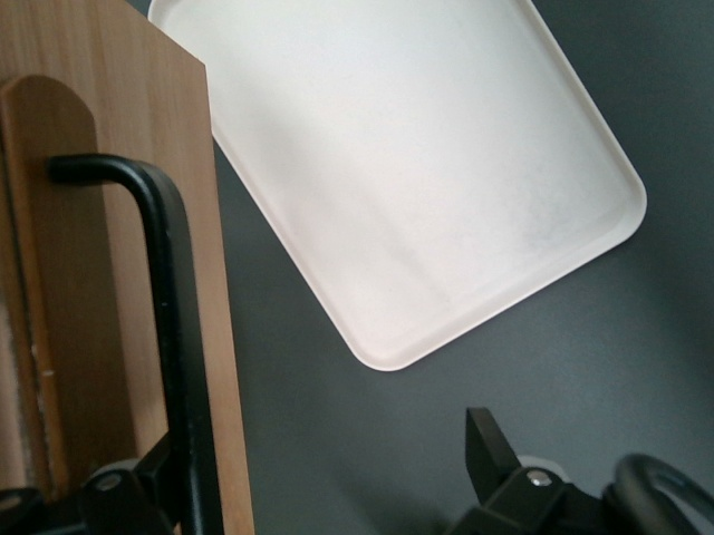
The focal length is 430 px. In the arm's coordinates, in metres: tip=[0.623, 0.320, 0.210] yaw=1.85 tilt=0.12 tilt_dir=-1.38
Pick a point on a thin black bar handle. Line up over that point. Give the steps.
Thin black bar handle: at (157, 197)
Spot straight below the gripper: (383, 298)
Gap right in the picture: about -0.037 m
Gap up in the picture: about 0.077 m
Picture right, in the arm's axes = (cos(yaw), sin(yaw)) = (cos(1.85), sin(1.85)) = (-0.276, 0.961)
Picture up, in the arm's axes = (-sin(yaw), cos(yaw)) = (-0.961, -0.276)
Move = gap right * picture right + gap up * picture up = -0.037 * (-0.276, 0.961) + 0.077 * (-0.961, -0.276) = (-0.064, -0.057) m
Goal = tip + move = (0.623, 0.320) + (-0.064, -0.057) = (0.559, 0.263) m
Length of the move = sqrt((-0.064)^2 + (-0.057)^2) = 0.086 m
Lined up before the move (within 0.02 m)? 0.086 >= 0.02, so no
